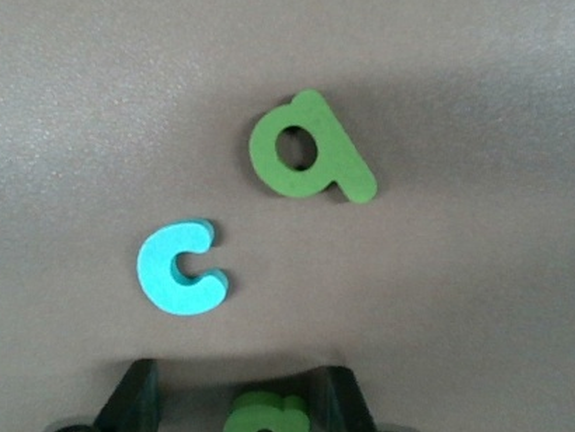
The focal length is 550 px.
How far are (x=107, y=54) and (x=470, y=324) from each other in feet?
0.404

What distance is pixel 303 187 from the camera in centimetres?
13.9

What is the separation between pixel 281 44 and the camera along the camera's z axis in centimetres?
14.1

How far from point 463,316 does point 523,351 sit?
0.020 m

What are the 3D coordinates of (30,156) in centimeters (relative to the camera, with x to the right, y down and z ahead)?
(-7.0, -1.6, 14.5)

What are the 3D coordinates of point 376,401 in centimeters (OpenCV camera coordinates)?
(2.5, 5.3, 15.6)

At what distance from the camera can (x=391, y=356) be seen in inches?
6.08

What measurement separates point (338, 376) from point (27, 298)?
0.090 metres

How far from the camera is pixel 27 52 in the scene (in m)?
0.141

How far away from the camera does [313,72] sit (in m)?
0.142

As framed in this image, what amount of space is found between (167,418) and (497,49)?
0.448 ft

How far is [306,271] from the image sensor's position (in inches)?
5.92

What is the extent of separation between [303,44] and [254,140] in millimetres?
29

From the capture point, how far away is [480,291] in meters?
0.151

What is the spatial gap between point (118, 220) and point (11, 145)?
0.035 meters

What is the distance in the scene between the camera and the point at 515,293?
0.152 metres

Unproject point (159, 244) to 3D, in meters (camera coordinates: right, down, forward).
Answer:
(-0.034, 0.007, 0.141)

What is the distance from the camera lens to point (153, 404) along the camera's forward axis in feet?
0.509
